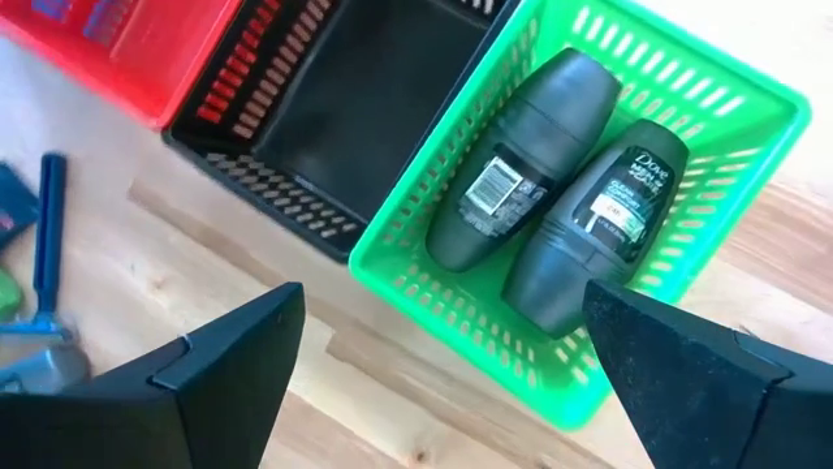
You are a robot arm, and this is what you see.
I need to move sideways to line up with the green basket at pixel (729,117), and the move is 12.1 cm right.
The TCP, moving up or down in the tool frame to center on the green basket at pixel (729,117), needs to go 3.9 cm up.
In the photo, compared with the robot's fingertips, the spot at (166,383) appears lower.
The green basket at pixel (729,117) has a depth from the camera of 17.6 cm.
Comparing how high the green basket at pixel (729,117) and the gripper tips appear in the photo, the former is higher.
